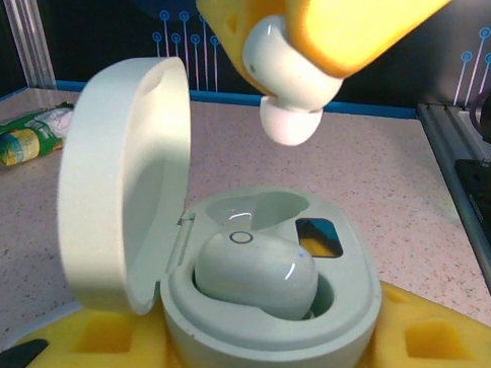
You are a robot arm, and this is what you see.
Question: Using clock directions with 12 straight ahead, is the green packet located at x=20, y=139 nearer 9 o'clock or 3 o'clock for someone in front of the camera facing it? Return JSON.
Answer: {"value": "3 o'clock"}

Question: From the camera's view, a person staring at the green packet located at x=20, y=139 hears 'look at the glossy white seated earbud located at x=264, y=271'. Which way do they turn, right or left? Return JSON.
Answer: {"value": "right"}

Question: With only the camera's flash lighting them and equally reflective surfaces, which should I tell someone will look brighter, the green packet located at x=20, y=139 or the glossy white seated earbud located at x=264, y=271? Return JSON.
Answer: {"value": "the glossy white seated earbud"}

